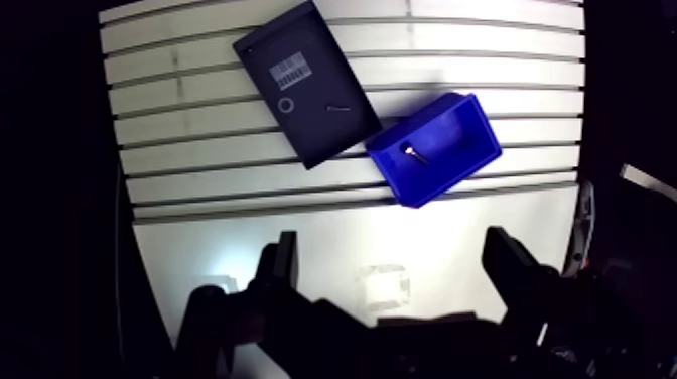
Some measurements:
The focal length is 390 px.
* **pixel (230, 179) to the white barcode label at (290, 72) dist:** 18.8 centimeters
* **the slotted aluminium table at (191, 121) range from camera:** 55.0 centimeters
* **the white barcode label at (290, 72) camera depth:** 52.6 centimeters
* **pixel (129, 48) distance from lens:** 51.0 centimeters
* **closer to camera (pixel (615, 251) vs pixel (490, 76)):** Pixel (490, 76)
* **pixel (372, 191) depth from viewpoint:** 60.4 centimeters
